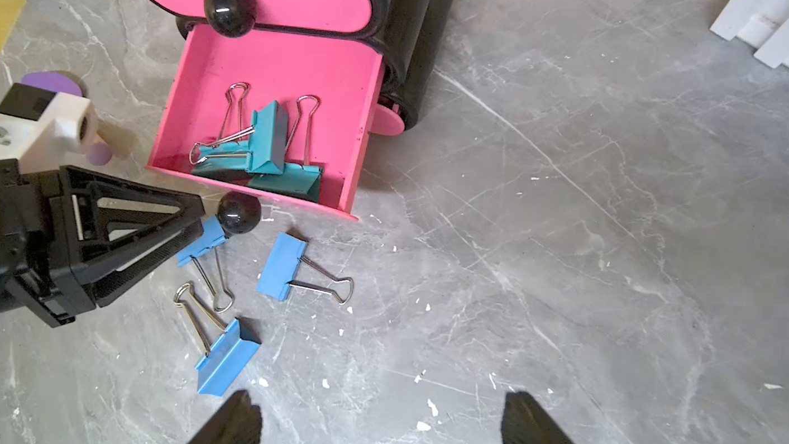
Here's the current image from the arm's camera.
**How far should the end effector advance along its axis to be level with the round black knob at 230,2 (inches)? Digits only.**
7.5

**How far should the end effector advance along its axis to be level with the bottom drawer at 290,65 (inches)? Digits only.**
10.3

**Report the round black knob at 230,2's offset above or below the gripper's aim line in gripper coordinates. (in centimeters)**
8.4 up

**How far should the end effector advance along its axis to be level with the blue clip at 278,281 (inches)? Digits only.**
7.8

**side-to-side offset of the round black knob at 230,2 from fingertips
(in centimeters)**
8.9 left

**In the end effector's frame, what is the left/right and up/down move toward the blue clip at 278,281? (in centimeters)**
8.4 left and 12.0 down

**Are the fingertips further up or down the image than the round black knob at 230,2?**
Down.

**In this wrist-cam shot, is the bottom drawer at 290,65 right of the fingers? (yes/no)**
No.

